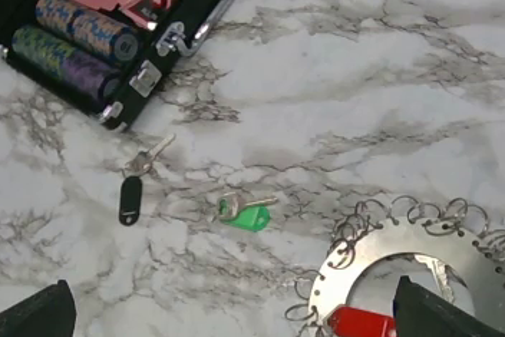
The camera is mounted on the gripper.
(1) Which side of the frame, left or right, holds the red key @ (372,329)?
Solution: Right
(2) What sign is the red key @ (372,329)'s horizontal offset from centre if rightward counts as positive, negative or positive?
Solution: Positive
(3) If a level laser beam moves downward across the image from its top, which of the red key @ (372,329) or the green key @ (254,218) does it cross first?
Solution: The green key
